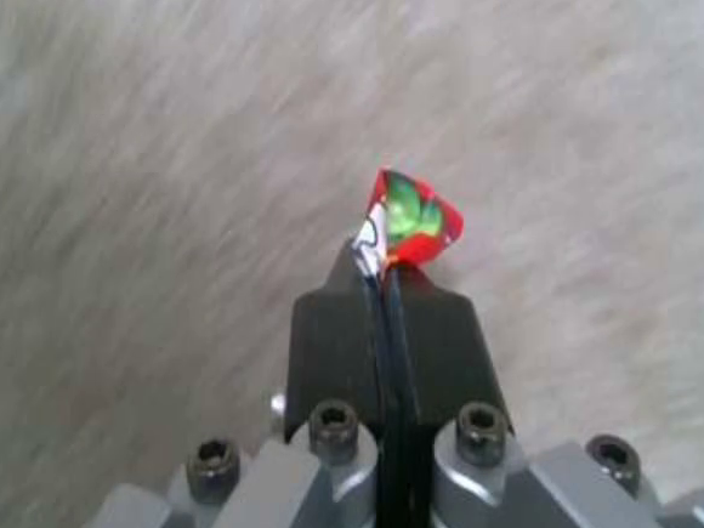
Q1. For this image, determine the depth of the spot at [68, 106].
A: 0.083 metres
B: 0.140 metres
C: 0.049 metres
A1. B

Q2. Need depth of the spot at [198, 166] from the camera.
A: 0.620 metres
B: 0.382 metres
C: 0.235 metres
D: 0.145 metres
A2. D

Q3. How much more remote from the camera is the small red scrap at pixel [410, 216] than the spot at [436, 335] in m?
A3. 0.022 metres

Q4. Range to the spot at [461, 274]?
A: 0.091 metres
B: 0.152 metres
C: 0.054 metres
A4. B

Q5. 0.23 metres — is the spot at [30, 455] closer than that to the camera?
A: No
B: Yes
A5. B

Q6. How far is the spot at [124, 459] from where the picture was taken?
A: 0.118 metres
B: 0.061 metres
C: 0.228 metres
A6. A

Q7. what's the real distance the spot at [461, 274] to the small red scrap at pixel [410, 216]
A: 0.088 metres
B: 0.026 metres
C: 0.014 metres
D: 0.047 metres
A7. B

